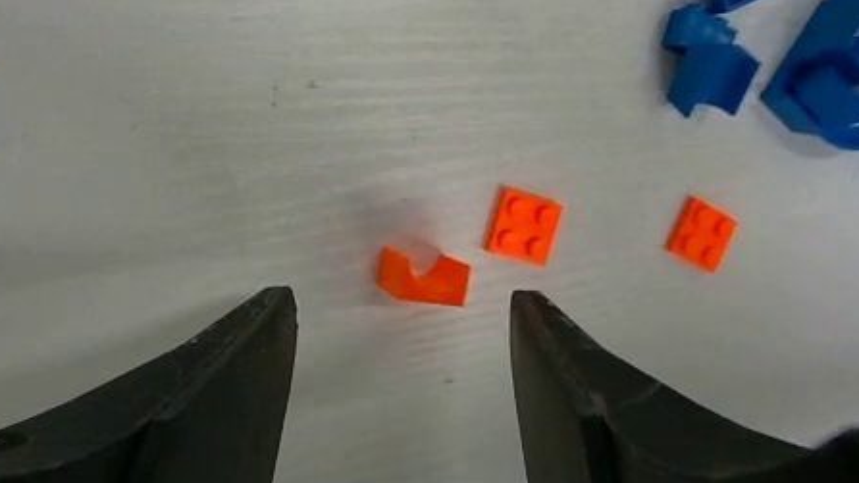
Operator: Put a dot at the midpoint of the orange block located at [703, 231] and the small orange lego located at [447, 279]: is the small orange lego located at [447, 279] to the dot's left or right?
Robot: Left.
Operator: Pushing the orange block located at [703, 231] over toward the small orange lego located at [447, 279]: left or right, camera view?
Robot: Left.
